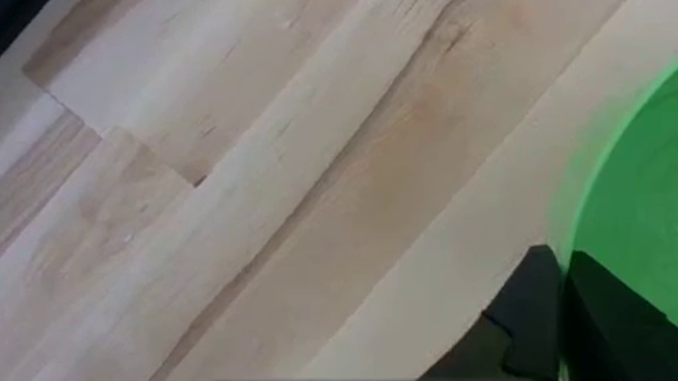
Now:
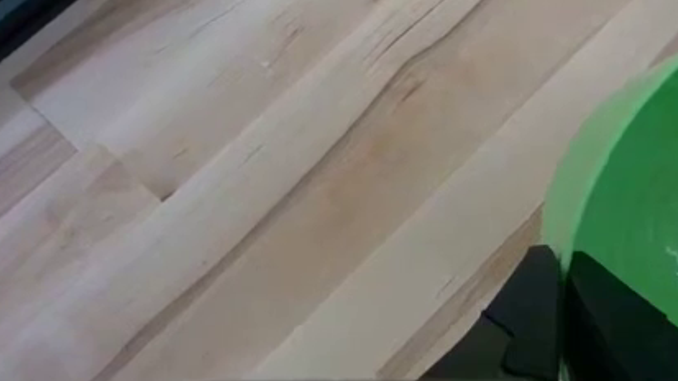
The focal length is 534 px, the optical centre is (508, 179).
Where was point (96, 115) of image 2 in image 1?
[115, 97]
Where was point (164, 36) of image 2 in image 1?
[175, 1]
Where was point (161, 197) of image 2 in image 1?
[194, 183]
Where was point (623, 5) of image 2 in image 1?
out of view
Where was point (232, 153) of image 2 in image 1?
[263, 128]
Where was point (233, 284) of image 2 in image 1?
[281, 271]
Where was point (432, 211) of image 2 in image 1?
[489, 177]
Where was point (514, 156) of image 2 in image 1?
[579, 108]
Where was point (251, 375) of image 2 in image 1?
[310, 364]
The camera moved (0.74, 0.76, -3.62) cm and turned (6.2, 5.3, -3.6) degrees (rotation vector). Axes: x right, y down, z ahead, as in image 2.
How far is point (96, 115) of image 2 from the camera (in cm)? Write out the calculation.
Same point in image 1: (115, 97)
Lens distortion: small
Without the rotation = (115, 97) rotated by (-6.2, -5.3, 3.6) degrees = (44, 124)
Parallax in x = 44 − 96 = -52 px
Pixels from centre = 44 − 508 = -464 px
Depth = (focal length × move right − pixels from centre × move ahead) ÷ parallax = (534 × 0.74 − (-464) × (-3.62)) ÷ (-52) = (395.16 − 1679.68) ÷ (-52) = -1284.52 ÷ (-52) = 24.7 cm
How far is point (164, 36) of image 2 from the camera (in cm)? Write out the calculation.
Same point in image 1: (175, 1)
Lens distortion: small
Without the rotation = (175, 1) rotated by (-6.2, -5.3, 3.6) degrees = (125, 32)
Parallax in x = 125 − 164 = -39 px
Pixels from centre = 125 − 508 = -383 px
Depth = (focal length × move right − pixels from centre × move ahead) ÷ parallax = (534 × 0.74 − (-383) × (-3.62)) ÷ (-39) = (395.16 − 1386.46) ÷ (-39) = -991.3 ÷ (-39) = 25.4 cm
